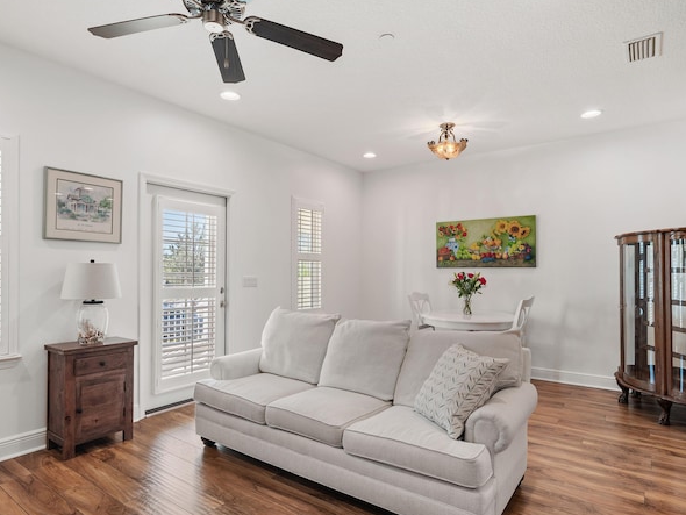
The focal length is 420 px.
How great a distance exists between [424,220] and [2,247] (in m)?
4.63

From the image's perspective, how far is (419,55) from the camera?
3.00 meters

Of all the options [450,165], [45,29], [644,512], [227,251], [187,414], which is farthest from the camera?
[450,165]

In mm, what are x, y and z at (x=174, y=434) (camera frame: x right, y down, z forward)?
(-1316, 1385, 3301)

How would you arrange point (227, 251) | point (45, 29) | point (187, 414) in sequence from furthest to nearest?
1. point (227, 251)
2. point (187, 414)
3. point (45, 29)

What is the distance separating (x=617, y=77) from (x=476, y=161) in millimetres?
2255

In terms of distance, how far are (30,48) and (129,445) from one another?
2.92m

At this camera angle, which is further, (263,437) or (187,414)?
(187,414)

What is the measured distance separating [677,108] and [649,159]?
591mm

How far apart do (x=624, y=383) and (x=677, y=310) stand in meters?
0.87

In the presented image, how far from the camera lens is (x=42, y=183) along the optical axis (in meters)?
3.13

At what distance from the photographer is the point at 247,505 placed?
228 cm

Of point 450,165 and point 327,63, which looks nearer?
point 327,63

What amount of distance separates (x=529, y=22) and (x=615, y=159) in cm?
275

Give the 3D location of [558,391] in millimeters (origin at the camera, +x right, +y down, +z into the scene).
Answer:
(2300, 1427, 4478)

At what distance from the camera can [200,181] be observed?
13.8 feet

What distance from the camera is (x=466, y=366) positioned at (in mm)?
2220

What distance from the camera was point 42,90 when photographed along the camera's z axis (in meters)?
3.14

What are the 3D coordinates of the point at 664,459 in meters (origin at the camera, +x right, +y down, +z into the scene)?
(2.16, 1.36, 2.81)

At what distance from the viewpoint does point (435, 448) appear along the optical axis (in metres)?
1.96

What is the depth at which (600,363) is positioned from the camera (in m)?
4.63

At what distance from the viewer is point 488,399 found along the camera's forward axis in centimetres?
219

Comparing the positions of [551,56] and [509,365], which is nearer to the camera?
[509,365]
